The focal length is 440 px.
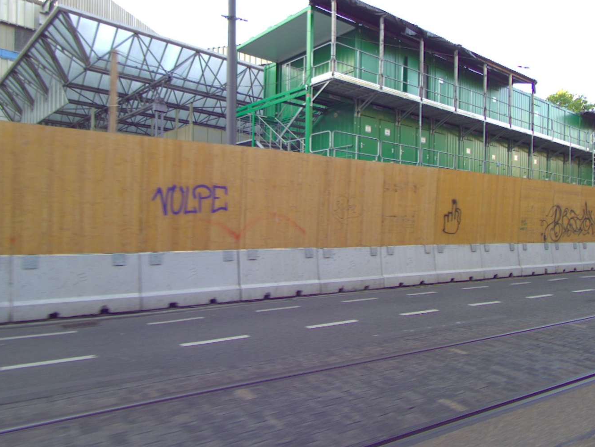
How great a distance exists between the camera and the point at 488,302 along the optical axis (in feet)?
29.5

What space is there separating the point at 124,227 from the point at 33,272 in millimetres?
1593

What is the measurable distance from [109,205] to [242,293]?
3.03m

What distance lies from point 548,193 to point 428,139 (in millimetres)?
5746

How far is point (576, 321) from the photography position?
24.4 ft

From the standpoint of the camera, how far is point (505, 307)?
8.56 m

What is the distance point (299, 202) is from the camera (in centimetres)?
971

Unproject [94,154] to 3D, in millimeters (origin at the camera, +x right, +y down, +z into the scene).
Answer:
(-3447, -1125, 7175)

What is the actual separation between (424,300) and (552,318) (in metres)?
2.15

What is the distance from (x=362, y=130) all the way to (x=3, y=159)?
13093 millimetres

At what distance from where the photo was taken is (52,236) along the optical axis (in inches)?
271

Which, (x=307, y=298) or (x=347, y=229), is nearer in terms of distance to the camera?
(x=307, y=298)

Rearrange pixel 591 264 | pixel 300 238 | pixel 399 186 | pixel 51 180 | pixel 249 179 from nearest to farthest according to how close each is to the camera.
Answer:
pixel 51 180
pixel 249 179
pixel 300 238
pixel 399 186
pixel 591 264

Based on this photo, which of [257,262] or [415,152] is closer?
[257,262]

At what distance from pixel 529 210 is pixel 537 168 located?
46.7 ft

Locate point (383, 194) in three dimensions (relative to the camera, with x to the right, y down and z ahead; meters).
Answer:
(2.12, -0.69, 11.21)

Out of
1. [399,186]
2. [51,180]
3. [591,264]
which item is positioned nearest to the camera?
[51,180]

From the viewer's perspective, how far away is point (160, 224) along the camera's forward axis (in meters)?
7.92

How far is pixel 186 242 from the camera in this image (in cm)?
825

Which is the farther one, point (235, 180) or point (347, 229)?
point (347, 229)

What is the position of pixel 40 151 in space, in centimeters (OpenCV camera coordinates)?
(-411, -111, 670)

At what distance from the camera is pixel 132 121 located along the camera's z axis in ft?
92.5

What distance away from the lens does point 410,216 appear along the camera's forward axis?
39.0 feet
